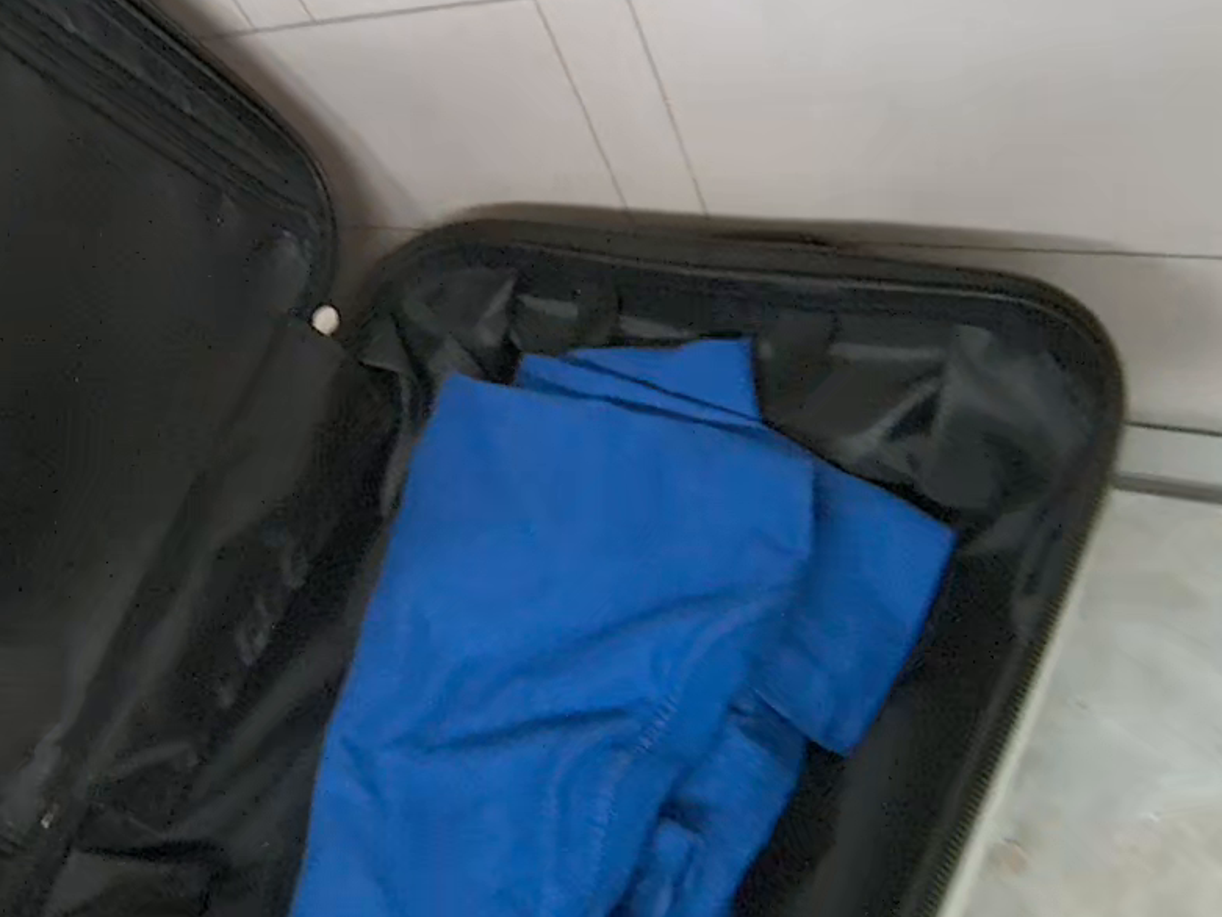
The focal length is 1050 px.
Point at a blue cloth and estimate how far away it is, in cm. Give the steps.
Pixel: (653, 598)
Edges: (351, 670), (750, 862)
Apparent span = √((750 - 351)² + (862 - 670)²) = 443 px
Real span ≈ 16.5 cm
Distance = focal length · real span / apparent span = 1050 · 16.5 / 443 = 39.1 cm
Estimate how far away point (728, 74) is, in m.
0.367
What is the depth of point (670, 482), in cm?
39.4
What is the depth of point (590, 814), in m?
0.361
